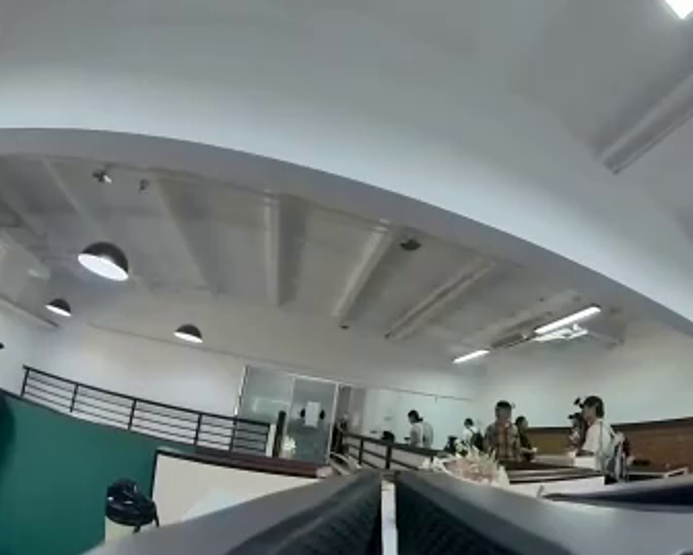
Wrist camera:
How far away from the viewer does the spot at (x=475, y=240) sit?
1.50 m
How far away from the viewer does the spot at (x=205, y=227) sit?
4.27 m
How far away from the viewer does the spot at (x=382, y=73) sit?
1.81 m
How far away from the viewer does the spot at (x=250, y=81) sit?
1.53 m
How far away from the viewer does the spot at (x=91, y=283) sit?
5.17 m
How far away from the viewer does the spot at (x=413, y=271) sit?
4.47 m
Tell me the distance between the spot at (x=91, y=283) and the spot at (x=250, y=81).
5.75 m
How far off is the spot at (x=448, y=256) from whoever took this picture?
4.01 m
